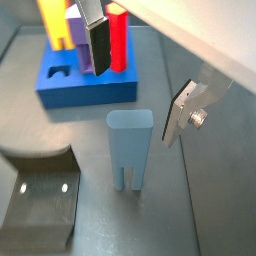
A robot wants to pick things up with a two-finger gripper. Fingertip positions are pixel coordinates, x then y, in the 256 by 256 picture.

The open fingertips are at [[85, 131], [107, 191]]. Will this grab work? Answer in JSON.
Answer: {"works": false, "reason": "misses"}

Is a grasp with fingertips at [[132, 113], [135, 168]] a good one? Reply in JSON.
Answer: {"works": true}

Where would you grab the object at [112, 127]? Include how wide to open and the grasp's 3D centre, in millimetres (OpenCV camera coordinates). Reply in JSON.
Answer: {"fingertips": [[95, 141], [162, 135]], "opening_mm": 85, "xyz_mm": [5, 10, 200]}

